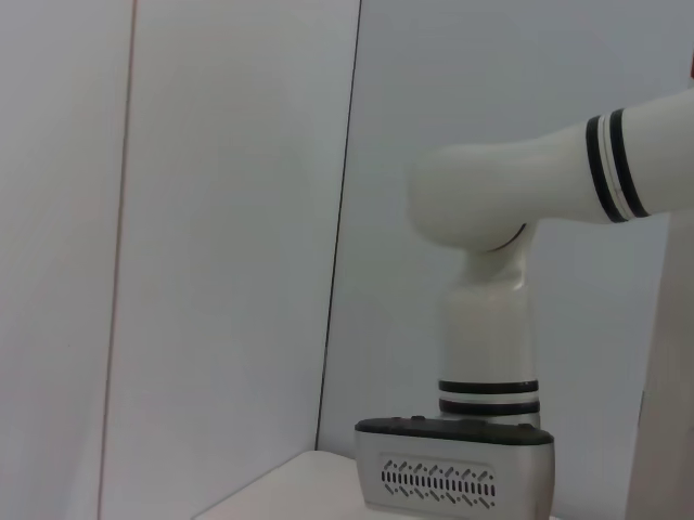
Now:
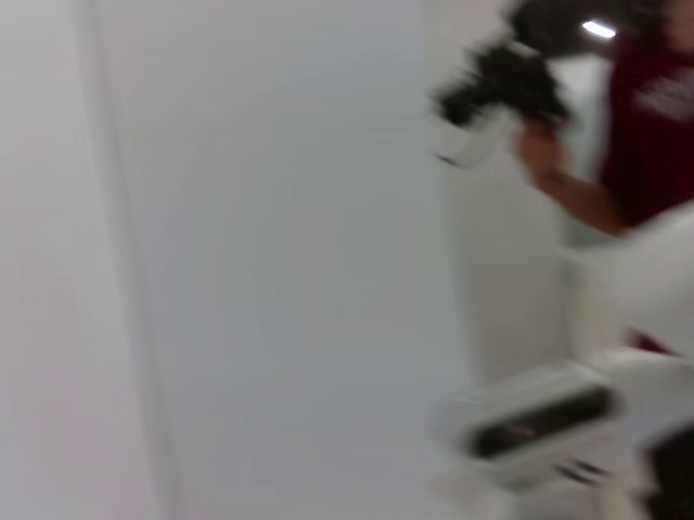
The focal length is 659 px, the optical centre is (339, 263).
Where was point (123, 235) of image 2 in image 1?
[345, 81]
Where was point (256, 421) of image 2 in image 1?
[423, 280]
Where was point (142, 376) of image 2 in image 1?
[334, 213]
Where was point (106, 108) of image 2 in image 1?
out of view
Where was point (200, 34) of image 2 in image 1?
out of view
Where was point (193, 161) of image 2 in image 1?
[424, 20]
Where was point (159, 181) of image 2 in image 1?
[389, 35]
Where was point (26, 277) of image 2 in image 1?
[258, 87]
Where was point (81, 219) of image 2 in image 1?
[313, 54]
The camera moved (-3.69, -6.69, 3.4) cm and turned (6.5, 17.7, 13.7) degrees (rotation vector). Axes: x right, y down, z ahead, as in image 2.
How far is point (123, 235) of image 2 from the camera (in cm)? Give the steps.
In image 1: (345, 81)
Lens distortion: small
Without the rotation = (345, 81) rotated by (-6.5, -17.7, -13.7) degrees = (103, 180)
Shift in y = 180 - 235 = -55 px
Pixels from centre = 180 - 263 = -83 px
Depth = (focal length * move down - pixels from centre * move ahead) / shift = (659 * (-6.69) - (-83) * 3.4) / (-55) = (-4408.71 - (-282.2)) / (-55) = -4126.51 / (-55) = 75.0 cm
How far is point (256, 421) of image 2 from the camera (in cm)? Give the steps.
In image 1: (423, 280)
Lens distortion: small
Without the rotation = (423, 280) rotated by (-6.5, -17.7, -13.7) degrees = (230, 360)
Shift in y = 360 - 421 = -61 px
Pixels from centre = 360 - 263 = 97 px
Depth = (focal length * move down - pixels from centre * move ahead) / shift = (659 * (-6.69) - 97 * 3.4) / (-61) = (-4408.71 - 329.8) / (-61) = -4738.51 / (-61) = 77.7 cm
